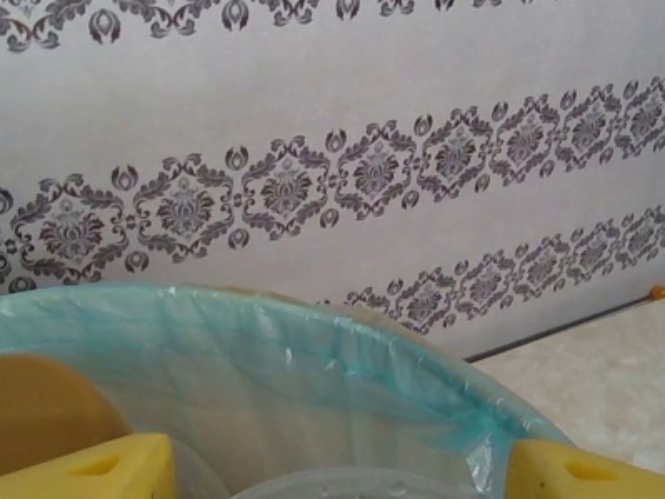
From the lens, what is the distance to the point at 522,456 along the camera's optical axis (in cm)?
8.8

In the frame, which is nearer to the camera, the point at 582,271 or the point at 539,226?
the point at 539,226

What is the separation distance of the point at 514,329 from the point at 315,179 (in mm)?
261

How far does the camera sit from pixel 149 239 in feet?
1.195

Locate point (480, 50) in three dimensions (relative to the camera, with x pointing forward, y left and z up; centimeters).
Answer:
(38.5, -8.8, 11.8)

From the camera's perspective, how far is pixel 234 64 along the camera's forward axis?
32.1cm

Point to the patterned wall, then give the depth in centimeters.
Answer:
(314, 44), 33.3 centimeters

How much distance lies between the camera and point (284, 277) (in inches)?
16.95

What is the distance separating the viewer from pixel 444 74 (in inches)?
15.10

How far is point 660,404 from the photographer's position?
506mm

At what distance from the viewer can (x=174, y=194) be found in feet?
1.157

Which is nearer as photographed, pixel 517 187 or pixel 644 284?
pixel 517 187

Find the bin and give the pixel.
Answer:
(230,327)

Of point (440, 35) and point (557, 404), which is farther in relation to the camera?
point (557, 404)

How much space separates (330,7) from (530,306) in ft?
1.191

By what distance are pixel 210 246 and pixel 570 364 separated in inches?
12.40

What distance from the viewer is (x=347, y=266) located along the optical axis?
45.3cm

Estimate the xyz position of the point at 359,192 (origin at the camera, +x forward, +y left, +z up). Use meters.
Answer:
(0.413, -0.017, 0.036)

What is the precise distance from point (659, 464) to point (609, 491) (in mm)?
457
